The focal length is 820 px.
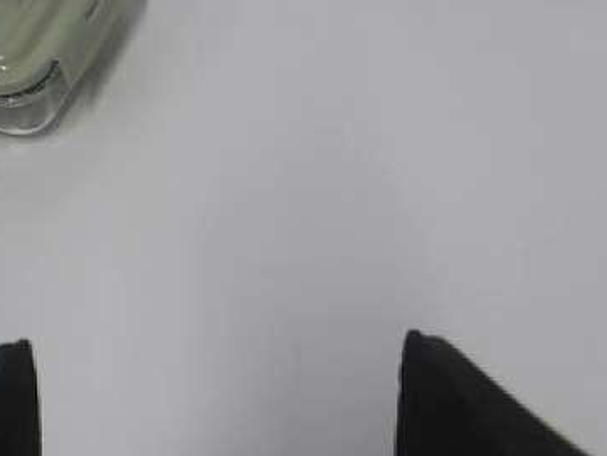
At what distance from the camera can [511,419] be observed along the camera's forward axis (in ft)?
0.317

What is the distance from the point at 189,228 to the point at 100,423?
0.349 feet

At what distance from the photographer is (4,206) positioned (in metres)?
0.409

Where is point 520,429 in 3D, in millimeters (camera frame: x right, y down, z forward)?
(24, 22, 94)

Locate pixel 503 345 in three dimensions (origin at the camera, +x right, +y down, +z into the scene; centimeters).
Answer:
(8.8, 5.2, 37.6)

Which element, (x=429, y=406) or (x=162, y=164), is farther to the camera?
(x=162, y=164)

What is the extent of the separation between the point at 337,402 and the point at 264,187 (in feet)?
0.393

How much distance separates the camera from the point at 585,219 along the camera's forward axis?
0.416 meters

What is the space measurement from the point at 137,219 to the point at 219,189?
45 mm

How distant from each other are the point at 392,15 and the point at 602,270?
19.4cm

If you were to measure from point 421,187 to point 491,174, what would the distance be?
3.7 centimetres

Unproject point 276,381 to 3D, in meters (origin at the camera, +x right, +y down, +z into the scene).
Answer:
(-0.012, 0.067, 0.362)

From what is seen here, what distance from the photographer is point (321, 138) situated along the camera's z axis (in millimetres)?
441

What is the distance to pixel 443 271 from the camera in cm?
39.6

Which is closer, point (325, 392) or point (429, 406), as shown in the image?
point (429, 406)

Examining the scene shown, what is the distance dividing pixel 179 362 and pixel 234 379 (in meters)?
0.026

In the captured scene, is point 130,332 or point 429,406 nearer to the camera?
point 429,406

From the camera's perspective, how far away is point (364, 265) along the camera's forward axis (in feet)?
1.303

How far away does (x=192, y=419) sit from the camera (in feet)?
1.149

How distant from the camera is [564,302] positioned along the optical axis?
1.279 ft

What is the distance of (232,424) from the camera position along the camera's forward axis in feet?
1.147
